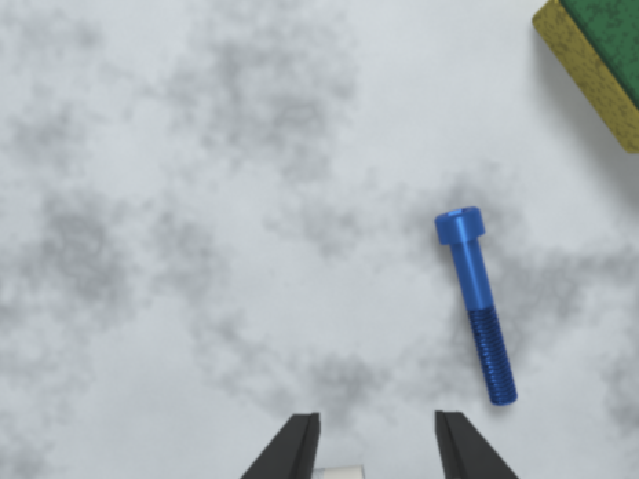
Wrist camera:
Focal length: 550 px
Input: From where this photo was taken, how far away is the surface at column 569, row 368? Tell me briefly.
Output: Maybe 22.4 centimeters.
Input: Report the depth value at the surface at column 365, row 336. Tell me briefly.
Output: It's about 23.2 centimeters away.
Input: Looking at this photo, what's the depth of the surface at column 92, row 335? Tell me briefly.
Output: It's roughly 24.5 centimeters from the lens.
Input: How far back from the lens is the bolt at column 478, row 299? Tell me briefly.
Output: 20.9 centimeters or so.
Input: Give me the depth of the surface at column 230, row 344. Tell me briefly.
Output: Estimated at 23.9 centimeters.
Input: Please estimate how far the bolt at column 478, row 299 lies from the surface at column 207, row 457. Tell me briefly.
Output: That's roughly 13.5 centimeters.
